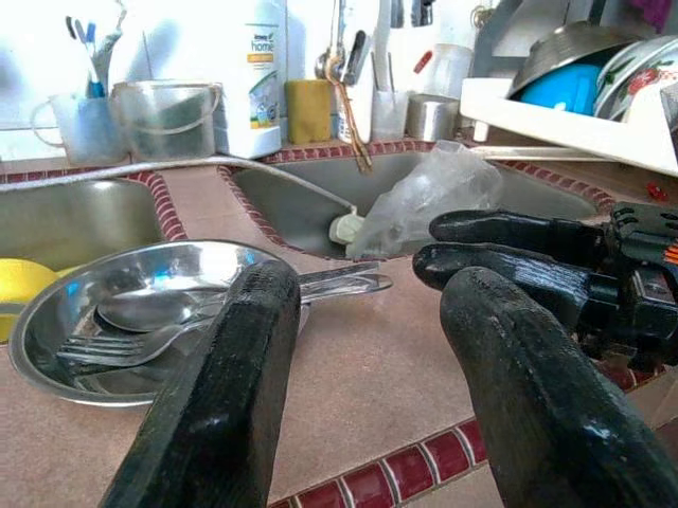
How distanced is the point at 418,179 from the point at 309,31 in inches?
10.52

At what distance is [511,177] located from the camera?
0.606m

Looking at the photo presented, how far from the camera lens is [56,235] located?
49.8cm

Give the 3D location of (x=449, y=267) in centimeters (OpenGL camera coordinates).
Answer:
(4.8, -0.7, -18.9)

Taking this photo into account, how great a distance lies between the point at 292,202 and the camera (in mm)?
615

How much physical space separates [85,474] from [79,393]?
0.101 feet

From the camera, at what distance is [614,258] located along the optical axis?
0.580 ft

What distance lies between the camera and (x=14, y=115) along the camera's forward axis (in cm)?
50.6

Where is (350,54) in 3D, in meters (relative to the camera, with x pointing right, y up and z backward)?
(0.012, 0.268, -0.576)

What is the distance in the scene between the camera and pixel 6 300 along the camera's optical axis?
38.9 centimetres

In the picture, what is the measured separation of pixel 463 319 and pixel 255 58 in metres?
0.499

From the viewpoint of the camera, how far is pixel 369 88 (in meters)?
0.626

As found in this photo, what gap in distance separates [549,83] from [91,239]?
68.7 centimetres

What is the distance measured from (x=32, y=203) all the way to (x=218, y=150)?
21.9cm

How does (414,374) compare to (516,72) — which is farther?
(516,72)

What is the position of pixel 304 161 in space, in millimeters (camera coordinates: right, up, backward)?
(-52, 129, -604)

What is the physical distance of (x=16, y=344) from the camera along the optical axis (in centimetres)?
19.2

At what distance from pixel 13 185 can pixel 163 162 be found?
0.154m

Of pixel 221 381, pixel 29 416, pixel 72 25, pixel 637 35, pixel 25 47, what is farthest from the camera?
pixel 637 35

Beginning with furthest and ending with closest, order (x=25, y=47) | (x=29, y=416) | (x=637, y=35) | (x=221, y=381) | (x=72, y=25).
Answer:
(x=637, y=35) → (x=25, y=47) → (x=72, y=25) → (x=29, y=416) → (x=221, y=381)

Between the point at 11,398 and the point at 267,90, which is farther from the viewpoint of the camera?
the point at 267,90

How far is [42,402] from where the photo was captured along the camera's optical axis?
0.190 metres
